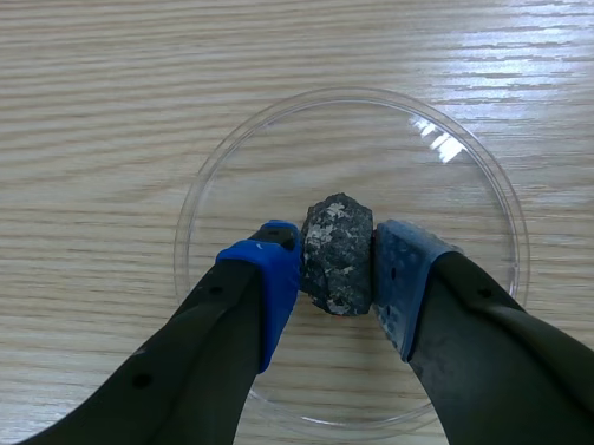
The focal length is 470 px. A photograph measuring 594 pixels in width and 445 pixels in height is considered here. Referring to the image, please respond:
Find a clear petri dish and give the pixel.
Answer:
[387, 151]

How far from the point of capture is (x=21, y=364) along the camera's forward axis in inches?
5.43

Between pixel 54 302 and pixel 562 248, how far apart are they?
146 mm

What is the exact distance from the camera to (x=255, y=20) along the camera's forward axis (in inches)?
5.35

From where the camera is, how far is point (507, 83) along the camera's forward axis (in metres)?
0.128

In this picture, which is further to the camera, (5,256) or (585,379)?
(5,256)

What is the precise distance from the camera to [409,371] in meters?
0.126

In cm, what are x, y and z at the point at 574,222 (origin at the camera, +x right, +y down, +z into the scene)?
(7.4, 0.0, 12.3)

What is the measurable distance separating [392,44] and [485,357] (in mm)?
87

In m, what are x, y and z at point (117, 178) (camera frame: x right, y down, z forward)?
(-0.053, -0.013, 0.138)

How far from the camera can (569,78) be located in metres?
0.126

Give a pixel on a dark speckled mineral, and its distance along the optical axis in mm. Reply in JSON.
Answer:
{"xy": [339, 250], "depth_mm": 133}

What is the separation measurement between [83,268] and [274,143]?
6.8cm

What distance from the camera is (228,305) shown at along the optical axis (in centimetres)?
9.6

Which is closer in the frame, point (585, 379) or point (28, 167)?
point (585, 379)

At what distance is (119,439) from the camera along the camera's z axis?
0.207 ft

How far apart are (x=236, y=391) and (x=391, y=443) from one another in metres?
0.051

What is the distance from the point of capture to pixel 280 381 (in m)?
0.129
